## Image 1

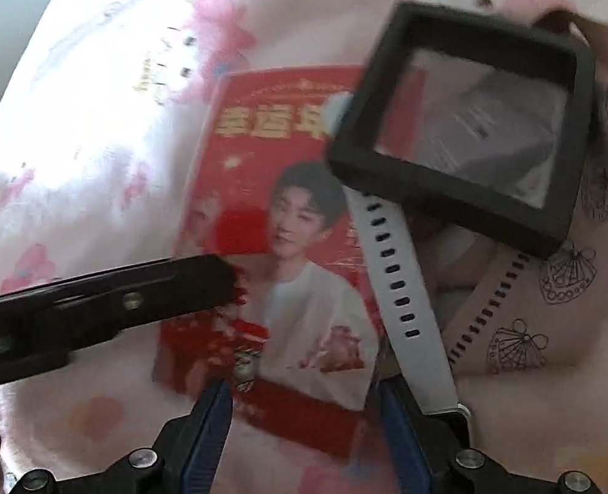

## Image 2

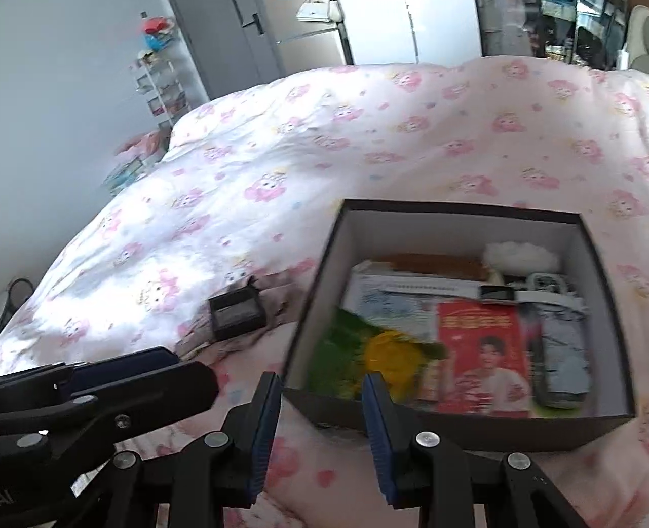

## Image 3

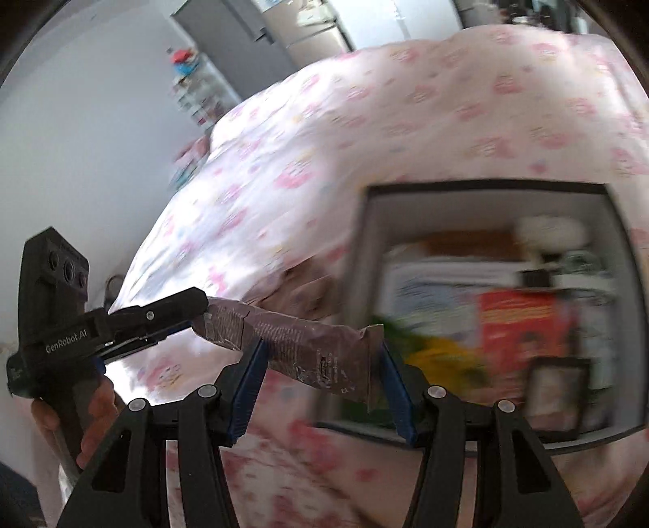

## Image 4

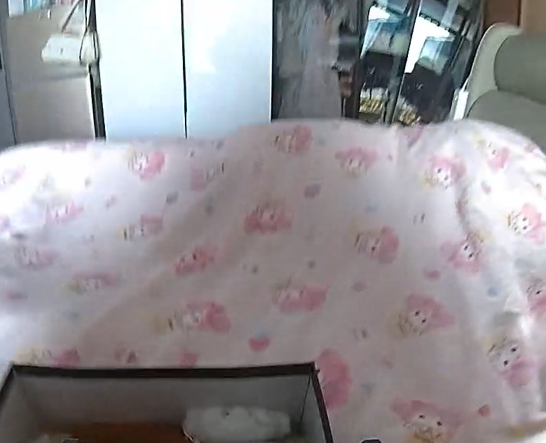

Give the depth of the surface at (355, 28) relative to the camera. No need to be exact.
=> Maybe 180 centimetres.
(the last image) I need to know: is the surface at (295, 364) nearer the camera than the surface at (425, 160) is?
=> Yes
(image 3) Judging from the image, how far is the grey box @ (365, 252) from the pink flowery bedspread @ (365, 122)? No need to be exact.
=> My estimate is 44 centimetres.
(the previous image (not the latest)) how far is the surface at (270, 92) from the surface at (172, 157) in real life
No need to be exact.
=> They're about 160 centimetres apart.
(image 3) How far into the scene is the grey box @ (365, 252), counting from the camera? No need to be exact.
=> Depth: 24 centimetres.
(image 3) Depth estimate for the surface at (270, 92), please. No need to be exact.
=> The surface at (270, 92) sits about 76 centimetres away.
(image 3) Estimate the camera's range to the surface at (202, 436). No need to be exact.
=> The camera is 5 centimetres from the surface at (202, 436).
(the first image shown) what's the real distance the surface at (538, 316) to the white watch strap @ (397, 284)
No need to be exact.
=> Close to 4 centimetres.
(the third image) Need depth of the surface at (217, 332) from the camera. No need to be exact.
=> Roughly 15 centimetres.
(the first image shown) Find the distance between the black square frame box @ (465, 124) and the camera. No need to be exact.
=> Looks like 11 centimetres.
